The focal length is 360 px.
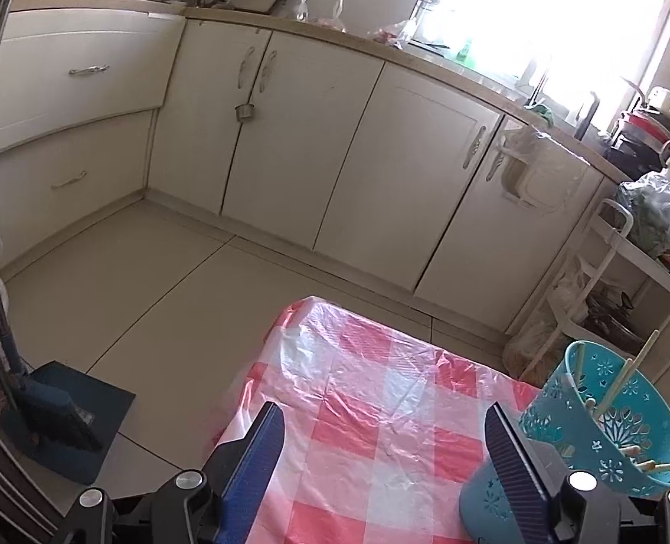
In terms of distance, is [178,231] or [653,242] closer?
[653,242]

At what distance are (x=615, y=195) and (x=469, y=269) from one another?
1.742 ft

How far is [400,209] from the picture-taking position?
1.09 metres

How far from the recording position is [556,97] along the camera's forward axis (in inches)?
50.19

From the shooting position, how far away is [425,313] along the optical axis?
4.079 ft

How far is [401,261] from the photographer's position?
1.17m

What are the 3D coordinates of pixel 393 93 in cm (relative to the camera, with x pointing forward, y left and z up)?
(94.3, -15.0, 51.5)

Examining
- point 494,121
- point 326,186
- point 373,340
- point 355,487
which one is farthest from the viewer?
point 326,186

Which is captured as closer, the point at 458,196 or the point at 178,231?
the point at 458,196

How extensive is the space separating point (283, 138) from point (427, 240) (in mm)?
554

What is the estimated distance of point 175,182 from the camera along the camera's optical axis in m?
1.24

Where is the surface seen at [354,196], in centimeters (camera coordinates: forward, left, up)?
(111.5, -5.7, 23.4)

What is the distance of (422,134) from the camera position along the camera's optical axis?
975 mm

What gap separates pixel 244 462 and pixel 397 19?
1621 millimetres

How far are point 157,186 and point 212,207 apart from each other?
0.869 feet

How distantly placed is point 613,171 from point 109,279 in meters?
1.52

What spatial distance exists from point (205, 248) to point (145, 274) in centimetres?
24.5

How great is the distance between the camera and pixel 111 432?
56.6 cm

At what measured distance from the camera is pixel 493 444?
0.10 meters

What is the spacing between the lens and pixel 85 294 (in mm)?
839

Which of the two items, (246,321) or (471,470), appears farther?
(246,321)

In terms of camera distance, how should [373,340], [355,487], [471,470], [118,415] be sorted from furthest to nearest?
1. [118,415]
2. [373,340]
3. [471,470]
4. [355,487]

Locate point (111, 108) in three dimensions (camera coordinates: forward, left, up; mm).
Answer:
(874, 691, 513)
